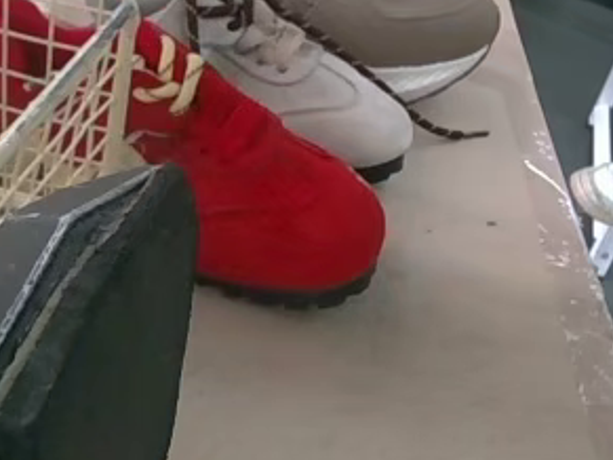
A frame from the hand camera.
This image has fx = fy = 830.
1. Work out how far the spot at pixel (220, 186) is from the camera's viewpoint.
(a) 29 cm
(b) 16 cm
(c) 53 cm
a
2. How far is the spot at pixel (493, 304) located from the spot at pixel (220, 186)?
(a) 3 cm
(b) 12 cm
(c) 2 cm
(d) 6 cm
b
3. which one is more distant the spot at pixel (163, 366) or the spot at pixel (475, 330)
(a) the spot at pixel (475, 330)
(b) the spot at pixel (163, 366)
a
4. depth of the spot at pixel (550, 330)
(a) 7 cm
(b) 32 cm
(c) 15 cm
b
5. Need the closer of the spot at pixel (184, 30) and the spot at pixel (146, 53) to the camera.
(a) the spot at pixel (146, 53)
(b) the spot at pixel (184, 30)
a
6. Less than 20 cm between the lens and the spot at pixel (493, 304)?
(a) Yes
(b) No
b
